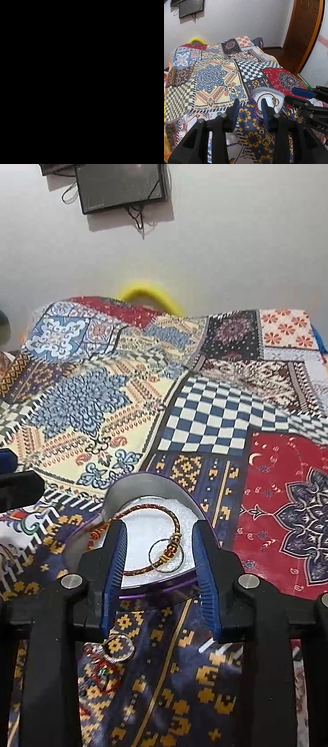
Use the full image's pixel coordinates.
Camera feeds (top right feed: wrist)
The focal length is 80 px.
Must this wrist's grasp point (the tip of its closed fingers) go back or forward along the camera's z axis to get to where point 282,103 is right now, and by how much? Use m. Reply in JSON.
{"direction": "forward", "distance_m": 0.053}

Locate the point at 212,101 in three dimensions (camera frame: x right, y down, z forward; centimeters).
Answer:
(-9.8, 5.6, 20.6)

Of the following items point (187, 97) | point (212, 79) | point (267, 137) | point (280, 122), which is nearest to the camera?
point (280, 122)

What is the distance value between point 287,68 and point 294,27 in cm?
108.4

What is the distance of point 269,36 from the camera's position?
4.971 ft

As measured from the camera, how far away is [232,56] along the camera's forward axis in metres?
0.51

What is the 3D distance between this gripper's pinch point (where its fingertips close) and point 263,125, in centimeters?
9.6

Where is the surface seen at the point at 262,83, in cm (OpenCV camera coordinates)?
(5.7, 0.4, 27.1)

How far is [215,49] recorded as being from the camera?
574mm

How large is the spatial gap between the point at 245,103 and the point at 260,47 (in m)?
1.31

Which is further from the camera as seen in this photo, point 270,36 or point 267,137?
point 270,36

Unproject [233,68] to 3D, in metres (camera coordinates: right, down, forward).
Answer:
(-0.050, -0.052, 0.298)

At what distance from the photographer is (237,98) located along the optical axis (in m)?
0.23

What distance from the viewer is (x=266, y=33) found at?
4.713 ft

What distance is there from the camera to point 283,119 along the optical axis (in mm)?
68

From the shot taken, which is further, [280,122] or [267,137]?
[267,137]

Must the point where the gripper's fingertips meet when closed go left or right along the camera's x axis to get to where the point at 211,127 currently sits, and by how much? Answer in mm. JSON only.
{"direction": "left", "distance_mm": 45}

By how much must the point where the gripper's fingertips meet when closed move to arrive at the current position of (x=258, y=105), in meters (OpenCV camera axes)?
(0.024, 0.028, 0.064)

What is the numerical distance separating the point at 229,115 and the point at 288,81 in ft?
0.89

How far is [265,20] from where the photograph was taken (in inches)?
45.67

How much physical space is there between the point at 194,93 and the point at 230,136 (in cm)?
17.0

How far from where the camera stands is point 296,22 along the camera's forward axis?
1.10 metres

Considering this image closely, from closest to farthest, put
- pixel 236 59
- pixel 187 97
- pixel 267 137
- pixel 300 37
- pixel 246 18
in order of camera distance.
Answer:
pixel 267 137
pixel 187 97
pixel 236 59
pixel 246 18
pixel 300 37

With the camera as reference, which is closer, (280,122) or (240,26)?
(280,122)

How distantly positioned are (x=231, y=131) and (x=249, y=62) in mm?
325

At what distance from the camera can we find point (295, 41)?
1.39 metres

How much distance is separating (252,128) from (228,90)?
13.7cm
